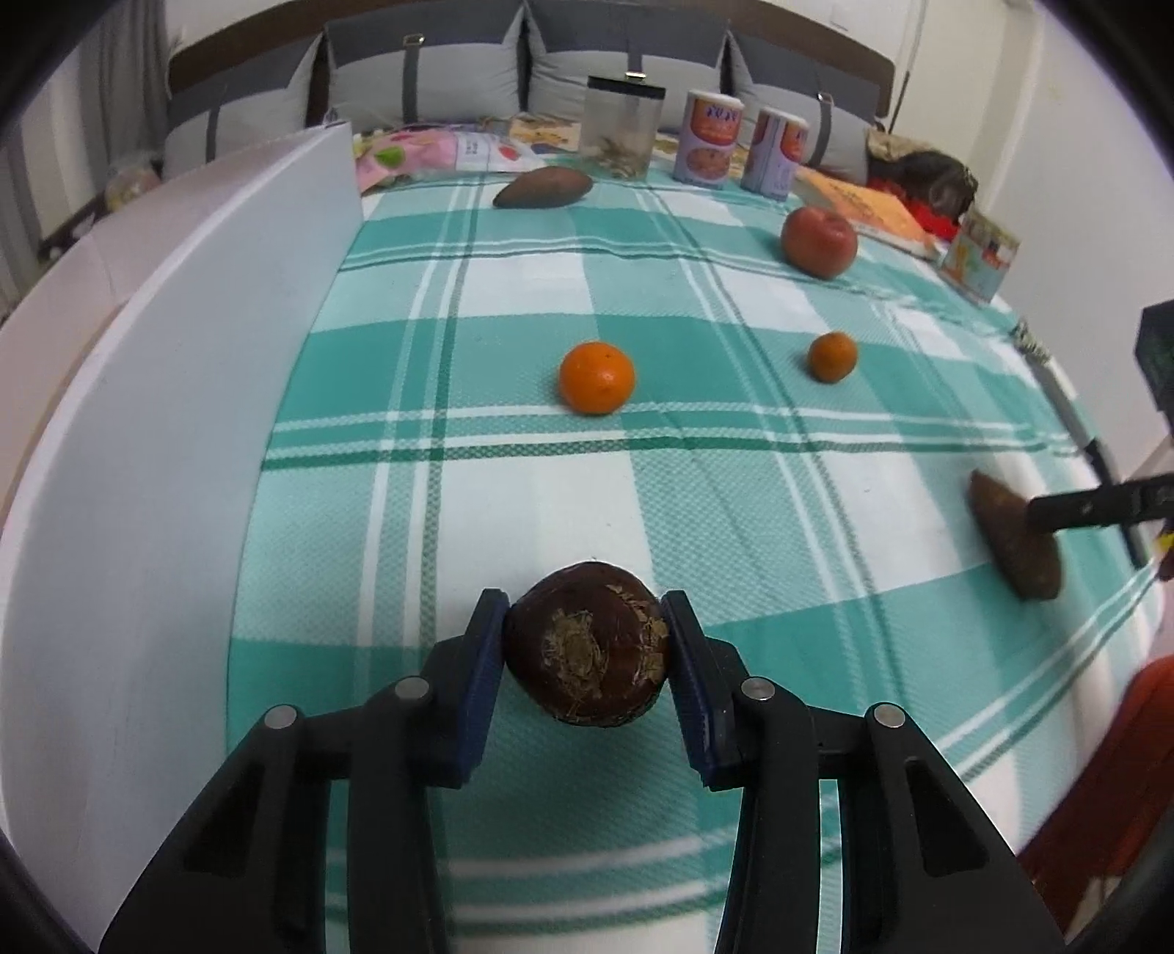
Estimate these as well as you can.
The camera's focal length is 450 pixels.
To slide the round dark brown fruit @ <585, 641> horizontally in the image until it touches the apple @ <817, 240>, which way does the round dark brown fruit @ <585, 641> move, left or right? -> right
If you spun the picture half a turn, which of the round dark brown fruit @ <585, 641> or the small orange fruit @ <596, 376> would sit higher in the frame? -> the round dark brown fruit
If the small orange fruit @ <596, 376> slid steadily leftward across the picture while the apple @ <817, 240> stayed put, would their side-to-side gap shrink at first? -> no
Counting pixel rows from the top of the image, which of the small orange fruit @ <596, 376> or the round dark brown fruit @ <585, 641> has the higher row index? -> the round dark brown fruit
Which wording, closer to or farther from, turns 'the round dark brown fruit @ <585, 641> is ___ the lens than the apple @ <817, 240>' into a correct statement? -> closer to
